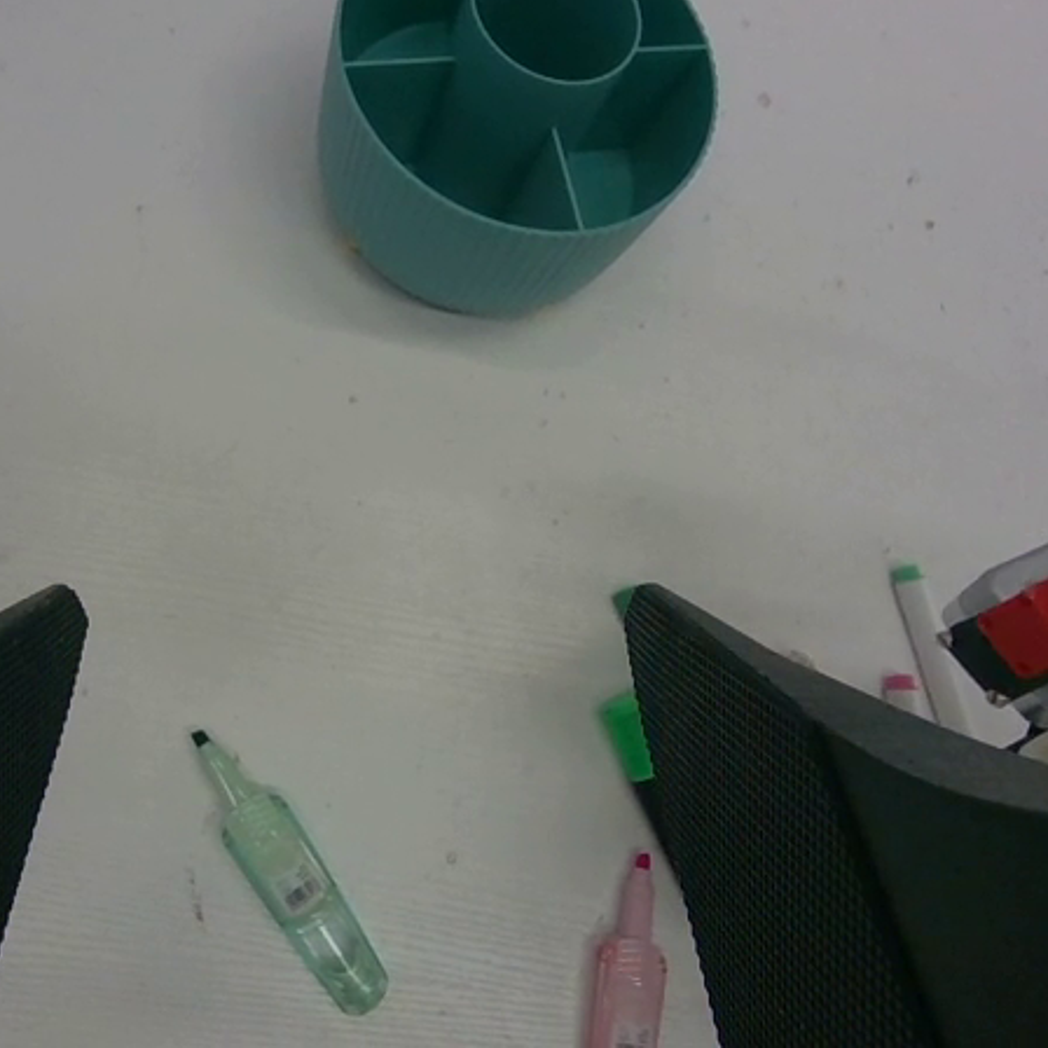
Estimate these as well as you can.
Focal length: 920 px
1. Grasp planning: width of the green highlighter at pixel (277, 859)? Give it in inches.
1 in.
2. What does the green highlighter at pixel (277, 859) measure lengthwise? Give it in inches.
5 in.
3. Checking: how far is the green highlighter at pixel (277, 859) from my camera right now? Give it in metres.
0.33 m.
